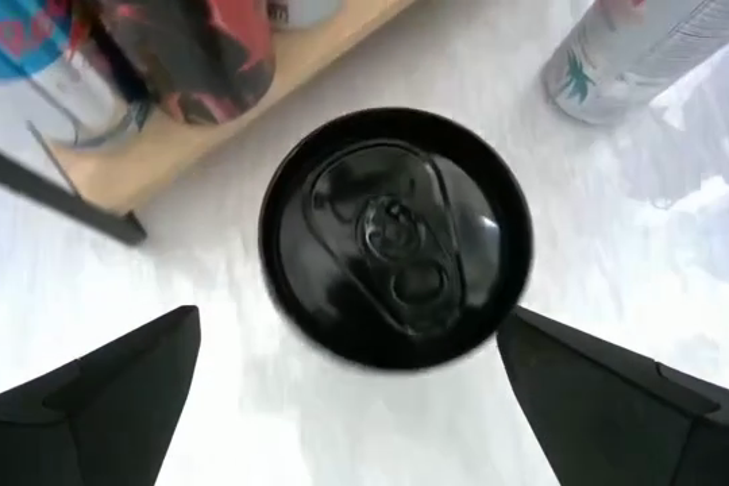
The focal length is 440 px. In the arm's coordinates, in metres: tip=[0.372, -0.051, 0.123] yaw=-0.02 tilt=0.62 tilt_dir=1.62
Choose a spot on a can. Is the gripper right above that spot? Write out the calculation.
Can: at (639, 41)
Where the gripper would land: (345, 323)
Error right in the picture ≈ 0.135 m
Error up in the picture ≈ 0.129 m
Picture right, in the arm's axes = (cos(yaw), sin(yaw)) = (cos(-0.02), sin(-0.02)) = (1.000, -0.020)
Picture up, in the arm's axes = (-sin(yaw), cos(yaw)) = (0.020, 1.000)
Move = error right × picture right + error up × picture up = 0.135 × (1.000, -0.020) + 0.129 × (0.020, 1.000) = (0.138, 0.126) m
Target = tip + move = (0.372, -0.051) + (0.138, 0.126) = (0.510, 0.075) m
Distance to move = √(0.138² + 0.126²) = 0.187 m
Lined up (within 0.02 m)? 0.187 ≥ 0.02, so no
